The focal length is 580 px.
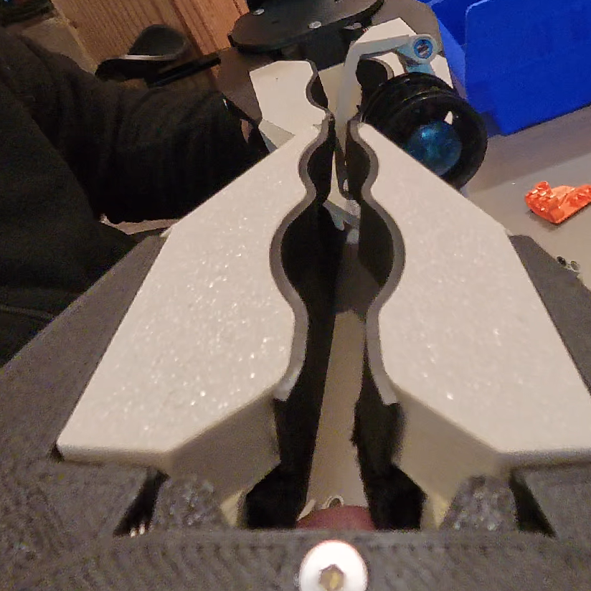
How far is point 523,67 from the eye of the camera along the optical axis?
13.51 inches

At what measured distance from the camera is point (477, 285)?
0.279ft

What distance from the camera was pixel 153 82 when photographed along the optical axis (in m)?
0.660

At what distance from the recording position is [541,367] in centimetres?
7.4

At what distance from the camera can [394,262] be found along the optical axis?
0.300 feet

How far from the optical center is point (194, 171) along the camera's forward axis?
437mm

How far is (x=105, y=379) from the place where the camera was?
0.076m

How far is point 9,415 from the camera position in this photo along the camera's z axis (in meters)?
0.074
